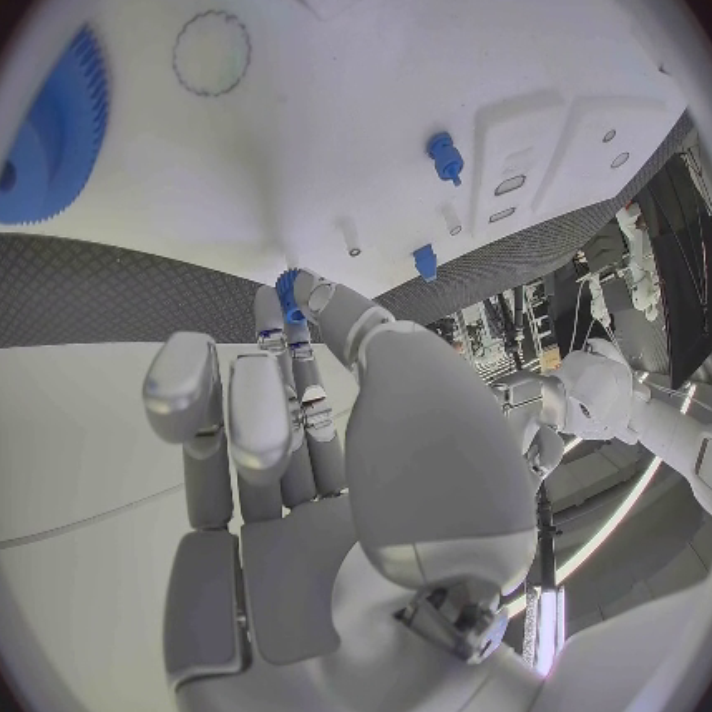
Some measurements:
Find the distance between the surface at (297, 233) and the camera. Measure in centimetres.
13.3 centimeters
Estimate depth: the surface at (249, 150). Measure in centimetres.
7.1 centimeters
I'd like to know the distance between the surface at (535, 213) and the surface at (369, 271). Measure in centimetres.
18.3 centimeters
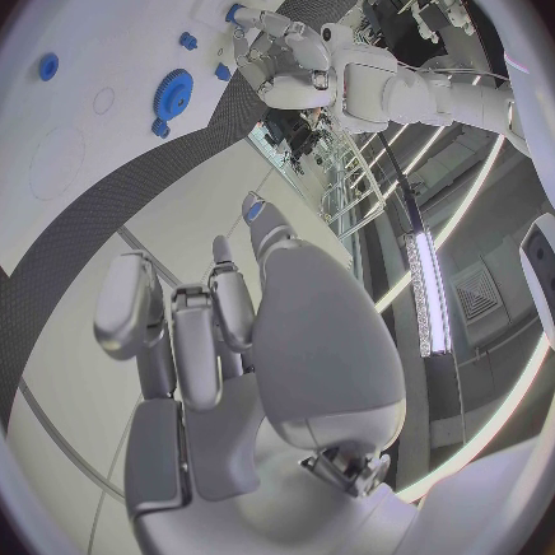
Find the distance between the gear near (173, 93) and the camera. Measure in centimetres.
14.4 centimeters
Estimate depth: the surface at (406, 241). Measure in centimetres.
56.4 centimeters
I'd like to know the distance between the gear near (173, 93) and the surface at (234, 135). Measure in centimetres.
46.6 centimeters
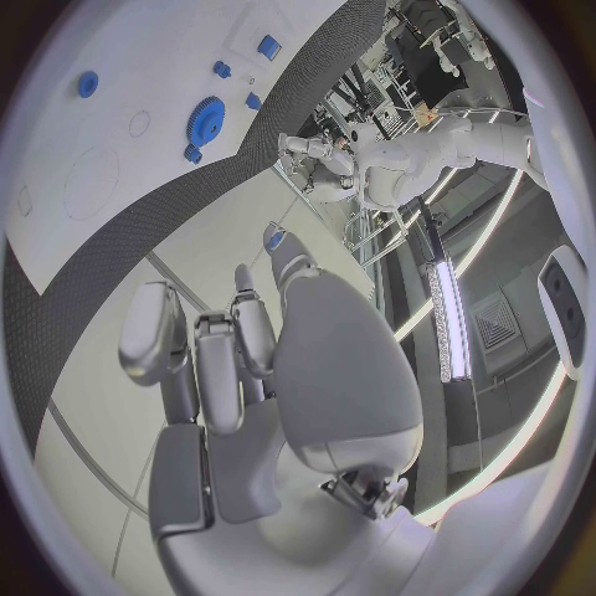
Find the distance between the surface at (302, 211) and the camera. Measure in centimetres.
123.6 centimeters
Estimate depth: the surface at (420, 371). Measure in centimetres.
174.9 centimeters
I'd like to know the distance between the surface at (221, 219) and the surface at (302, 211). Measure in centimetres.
63.6 centimeters
